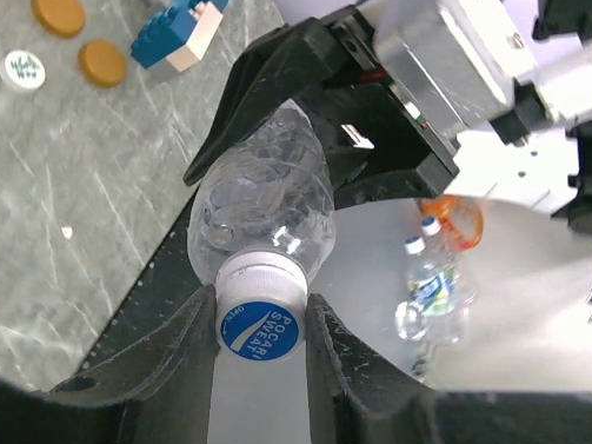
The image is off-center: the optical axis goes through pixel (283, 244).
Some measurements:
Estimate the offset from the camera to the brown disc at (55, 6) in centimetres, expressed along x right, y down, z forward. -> (-18.6, -19.5, 37.4)
